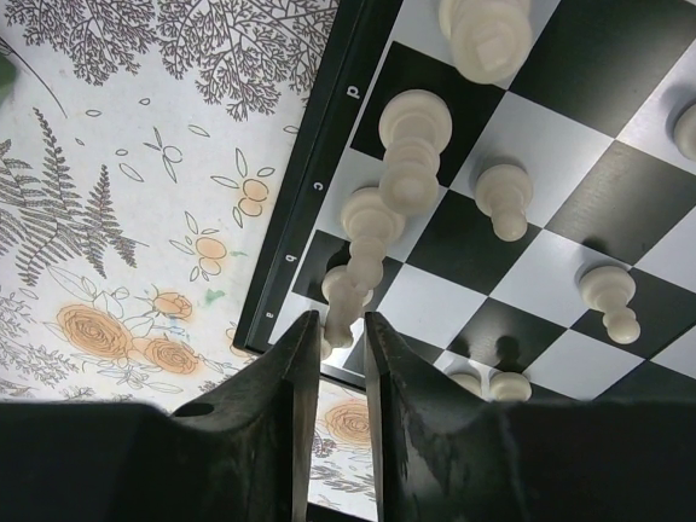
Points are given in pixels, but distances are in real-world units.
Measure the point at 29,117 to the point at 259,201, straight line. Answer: 9 cm.
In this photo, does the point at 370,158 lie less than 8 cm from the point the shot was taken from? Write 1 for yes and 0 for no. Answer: 0
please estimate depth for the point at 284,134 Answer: 16 cm.
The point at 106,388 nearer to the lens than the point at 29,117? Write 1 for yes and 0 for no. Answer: 0
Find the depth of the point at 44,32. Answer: 15 cm.
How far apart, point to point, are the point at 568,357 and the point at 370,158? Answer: 11 cm.
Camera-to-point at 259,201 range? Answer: 17 cm.
